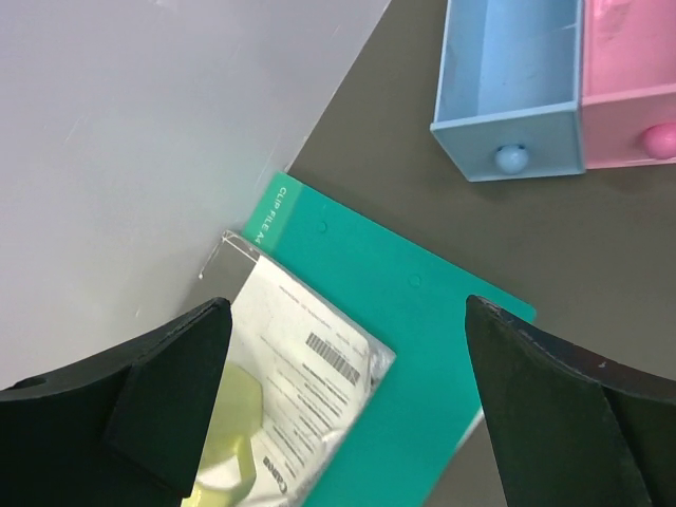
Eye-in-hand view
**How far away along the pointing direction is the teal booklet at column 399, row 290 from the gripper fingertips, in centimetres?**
8.3 cm from the fingertips.

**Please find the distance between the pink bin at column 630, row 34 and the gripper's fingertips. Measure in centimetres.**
26.7 cm, roughly.

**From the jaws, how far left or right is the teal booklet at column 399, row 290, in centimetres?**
My estimate is 3.7 cm right.

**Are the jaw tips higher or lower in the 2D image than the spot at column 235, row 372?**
The jaw tips are higher in the 2D image.

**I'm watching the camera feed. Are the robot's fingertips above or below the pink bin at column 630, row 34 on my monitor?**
The robot's fingertips appear below the pink bin at column 630, row 34 in the image.

